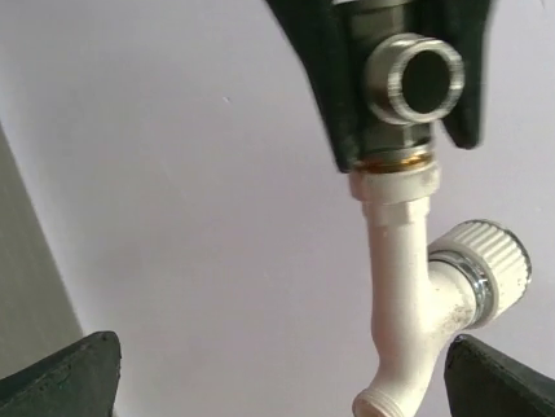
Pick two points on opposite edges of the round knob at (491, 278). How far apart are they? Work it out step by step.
Real span ≈ 3.6 cm
Opposite edges: (460, 225), (508, 307)
Span in pixels = √((508 - 460)² + (307 - 225)²) = 95 px
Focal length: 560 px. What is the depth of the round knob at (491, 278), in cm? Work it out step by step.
Depth = focal length · real span / span in pixels = 560 · 3.6 / 95 = 21.2 cm
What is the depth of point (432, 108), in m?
0.14
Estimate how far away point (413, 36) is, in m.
0.14
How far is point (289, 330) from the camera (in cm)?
65.2
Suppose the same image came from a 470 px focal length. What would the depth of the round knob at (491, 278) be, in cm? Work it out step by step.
Depth = focal length · real span / span in pixels = 470 · 3.6 / 95 = 17.8 cm
